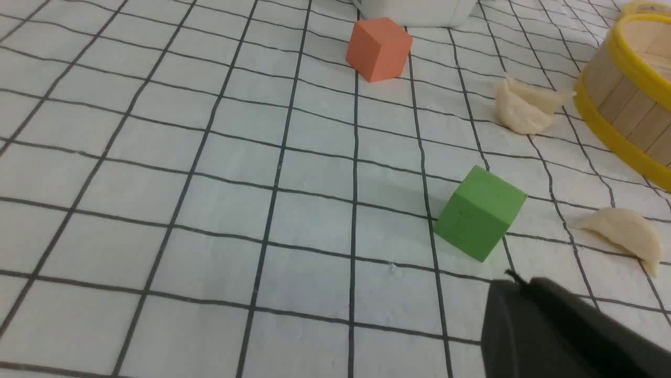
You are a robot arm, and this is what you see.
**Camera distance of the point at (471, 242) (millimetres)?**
272

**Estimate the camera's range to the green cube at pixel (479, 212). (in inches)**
10.3

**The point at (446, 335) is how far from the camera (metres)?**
0.241

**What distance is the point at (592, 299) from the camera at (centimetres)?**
28.6

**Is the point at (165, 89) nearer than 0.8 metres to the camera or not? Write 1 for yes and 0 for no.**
1

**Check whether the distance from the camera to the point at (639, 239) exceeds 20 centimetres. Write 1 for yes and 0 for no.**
1

